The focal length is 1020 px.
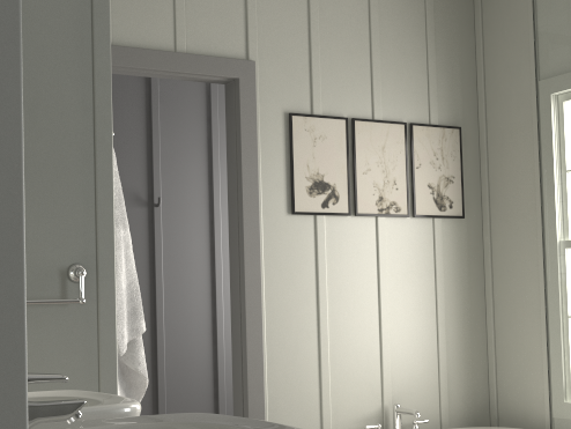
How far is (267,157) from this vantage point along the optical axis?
4582mm

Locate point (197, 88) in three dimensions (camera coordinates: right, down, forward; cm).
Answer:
(-50, -72, 590)

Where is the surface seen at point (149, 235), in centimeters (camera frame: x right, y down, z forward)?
(-75, 12, 568)

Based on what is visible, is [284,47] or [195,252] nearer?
[284,47]

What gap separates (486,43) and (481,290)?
125cm

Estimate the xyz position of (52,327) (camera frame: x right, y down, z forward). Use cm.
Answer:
(-68, 33, 301)

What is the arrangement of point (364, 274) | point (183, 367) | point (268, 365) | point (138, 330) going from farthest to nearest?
point (183, 367), point (364, 274), point (268, 365), point (138, 330)

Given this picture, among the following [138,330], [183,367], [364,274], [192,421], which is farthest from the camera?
[183,367]

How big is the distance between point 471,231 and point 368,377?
950mm

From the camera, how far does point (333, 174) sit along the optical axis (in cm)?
473

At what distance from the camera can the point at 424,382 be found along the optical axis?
4892 millimetres

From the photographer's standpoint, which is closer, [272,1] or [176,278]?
[272,1]

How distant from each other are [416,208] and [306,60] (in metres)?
0.89

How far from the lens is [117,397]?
2.46 m

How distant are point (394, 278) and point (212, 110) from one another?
5.50 ft

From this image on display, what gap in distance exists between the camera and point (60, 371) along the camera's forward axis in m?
3.00

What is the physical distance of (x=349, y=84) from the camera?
4.84 metres

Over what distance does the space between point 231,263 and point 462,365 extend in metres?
1.33

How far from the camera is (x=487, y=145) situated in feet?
16.9

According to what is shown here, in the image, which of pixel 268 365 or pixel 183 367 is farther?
pixel 183 367

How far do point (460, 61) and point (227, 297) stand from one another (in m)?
1.88

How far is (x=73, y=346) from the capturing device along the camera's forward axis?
3029 millimetres

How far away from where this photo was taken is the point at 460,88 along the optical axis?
517cm
